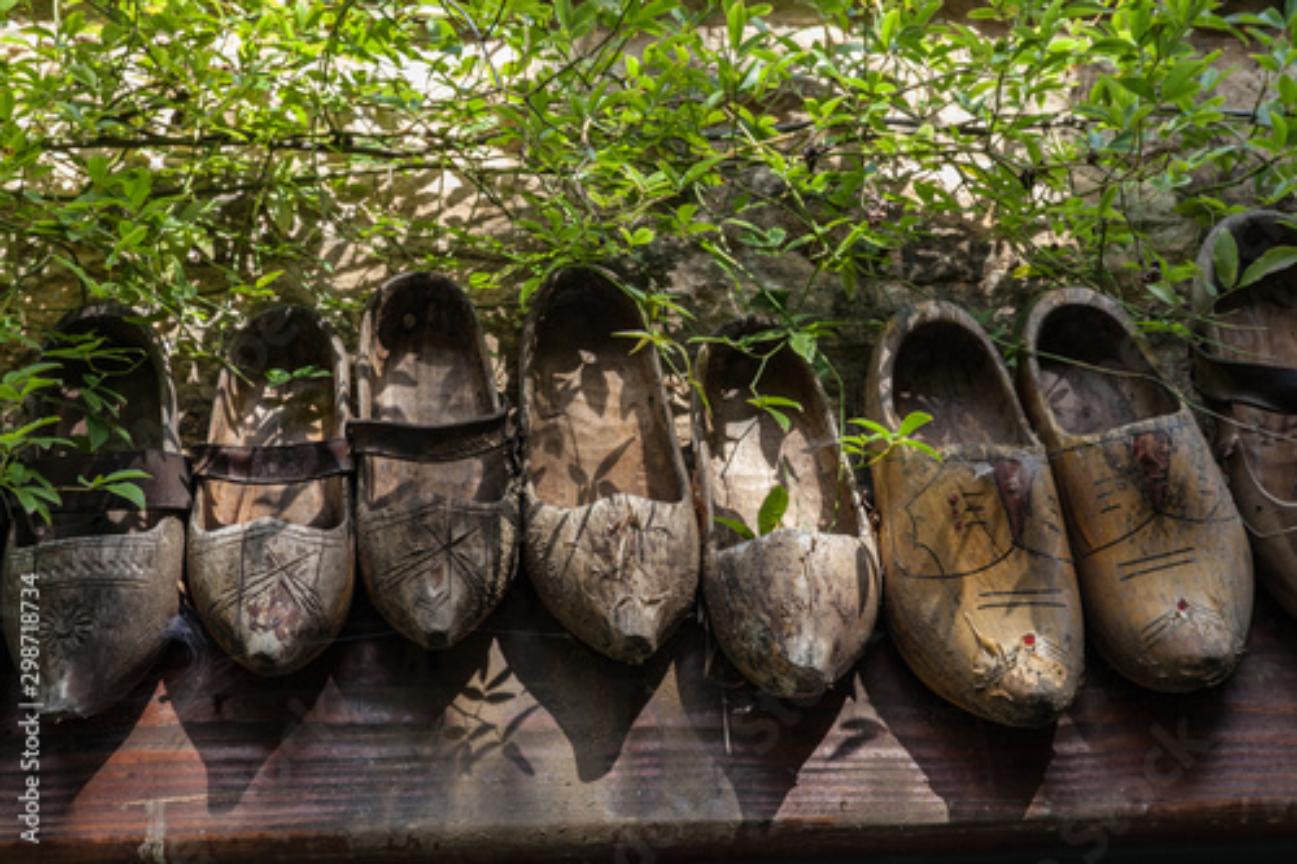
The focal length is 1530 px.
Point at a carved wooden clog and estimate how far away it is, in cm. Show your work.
Pixel: (971, 525)
Endpoints: (919, 307), (1018, 722)
Size in the image = sqrt((1018 - 919)^2 + (722 - 307)^2) = 427 px
True size ≈ 25.7 cm
Distance from the camera = focal length * true size / size in the image = 1530 * 25.7 / 427 = 92.1 cm
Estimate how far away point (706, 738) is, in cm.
90.2
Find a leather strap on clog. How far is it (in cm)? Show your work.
Pixel: (431, 439)
Endpoints: (351, 442), (514, 437)
Size in the image = sqrt((514 - 351)^2 + (442 - 437)^2) = 163 px
True size ≈ 10.2 cm
Distance from the camera = focal length * true size / size in the image = 1530 * 10.2 / 163 = 95.7 cm
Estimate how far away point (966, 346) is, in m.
1.030
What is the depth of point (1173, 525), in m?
0.930
